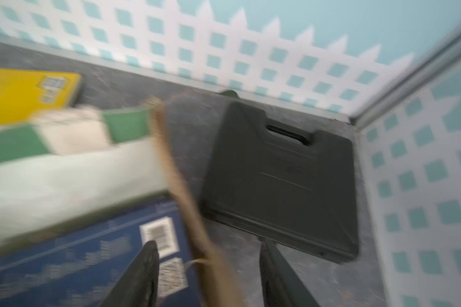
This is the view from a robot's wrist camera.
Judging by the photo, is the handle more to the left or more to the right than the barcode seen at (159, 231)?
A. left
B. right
B
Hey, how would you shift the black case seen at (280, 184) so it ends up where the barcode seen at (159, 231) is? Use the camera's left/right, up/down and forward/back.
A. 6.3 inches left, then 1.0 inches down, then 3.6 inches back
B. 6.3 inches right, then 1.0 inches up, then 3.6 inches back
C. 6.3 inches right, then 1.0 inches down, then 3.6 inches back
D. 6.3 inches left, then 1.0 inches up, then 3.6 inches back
A
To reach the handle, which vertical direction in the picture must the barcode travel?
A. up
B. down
A
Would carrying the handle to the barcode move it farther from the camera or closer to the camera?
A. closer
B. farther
A
